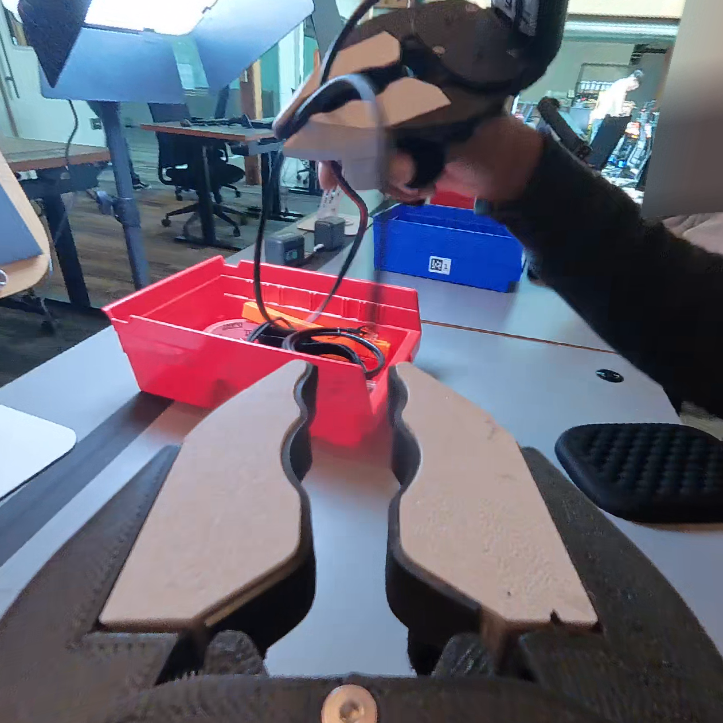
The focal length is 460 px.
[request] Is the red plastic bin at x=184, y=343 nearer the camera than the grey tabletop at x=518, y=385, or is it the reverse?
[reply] red plastic bin
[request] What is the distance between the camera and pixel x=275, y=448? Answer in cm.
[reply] 9.2
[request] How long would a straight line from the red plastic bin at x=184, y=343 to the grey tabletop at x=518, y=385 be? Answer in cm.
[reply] 40.4
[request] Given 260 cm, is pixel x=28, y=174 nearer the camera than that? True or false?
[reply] true
